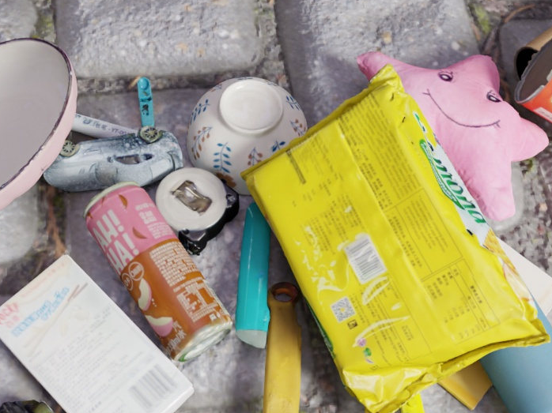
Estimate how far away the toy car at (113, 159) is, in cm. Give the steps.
Edges: (43, 178), (181, 149)
Actual span parallel to the image plane ~ 12.3 cm
Apparent span = sqrt((181 - 43)**2 + (178 - 149)**2) = 141 px
Focal length ~ 730 px
Depth = focal length * actual span / apparent span = 730 * 12.3 / 141 = 63.7 cm
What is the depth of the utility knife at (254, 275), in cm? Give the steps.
Edges: (261, 211), (249, 345)
Actual span parallel to the image plane ~ 11.4 cm
Apparent span = sqrt((261 - 249)**2 + (345 - 211)**2) = 135 px
Depth = focal length * actual span / apparent span = 730 * 11.4 / 135 = 61.6 cm
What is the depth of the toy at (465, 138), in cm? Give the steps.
Edges: (367, 52), (510, 218)
Actual span parallel to the image plane ~ 20.1 cm
Apparent span = sqrt((510 - 367)**2 + (218 - 52)**2) = 219 px
Depth = focal length * actual span / apparent span = 730 * 20.1 / 219 = 67.0 cm
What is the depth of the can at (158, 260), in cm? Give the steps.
Edges: (103, 190), (207, 348)
Actual span parallel to the image plane ~ 15.4 cm
Apparent span = sqrt((207 - 103)**2 + (348 - 190)**2) = 189 px
Depth = focal length * actual span / apparent span = 730 * 15.4 / 189 = 59.5 cm
